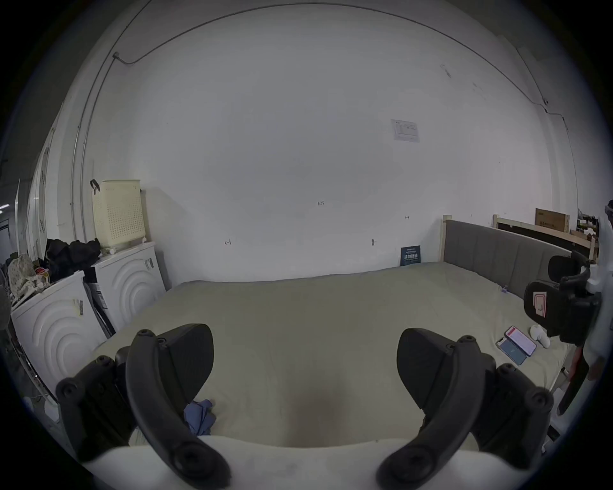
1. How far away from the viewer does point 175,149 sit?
about 972 mm
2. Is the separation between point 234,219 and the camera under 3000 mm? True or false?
true
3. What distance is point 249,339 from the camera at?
about 586 mm
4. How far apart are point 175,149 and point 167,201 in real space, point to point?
about 399 mm
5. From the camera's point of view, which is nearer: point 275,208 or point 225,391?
point 225,391
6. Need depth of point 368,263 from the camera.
about 1201 mm
